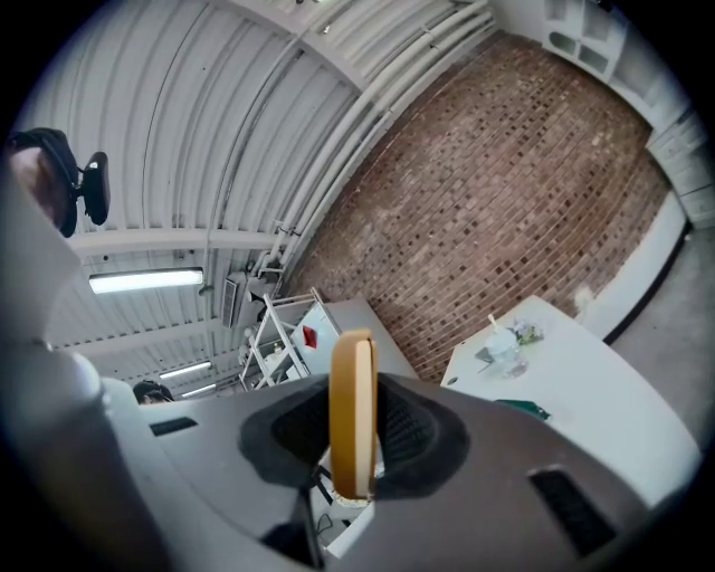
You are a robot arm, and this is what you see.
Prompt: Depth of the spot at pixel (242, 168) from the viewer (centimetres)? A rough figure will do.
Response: Depth: 122 centimetres.

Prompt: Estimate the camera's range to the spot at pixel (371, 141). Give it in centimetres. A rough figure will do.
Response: Depth: 136 centimetres.

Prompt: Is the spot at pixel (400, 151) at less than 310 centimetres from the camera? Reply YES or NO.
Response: YES

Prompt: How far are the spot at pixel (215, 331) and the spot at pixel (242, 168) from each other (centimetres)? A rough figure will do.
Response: roughly 329 centimetres

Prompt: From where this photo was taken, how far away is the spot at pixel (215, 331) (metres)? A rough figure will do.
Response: 2.92 metres or so.

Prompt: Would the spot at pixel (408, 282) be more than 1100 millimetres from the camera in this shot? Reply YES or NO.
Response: YES

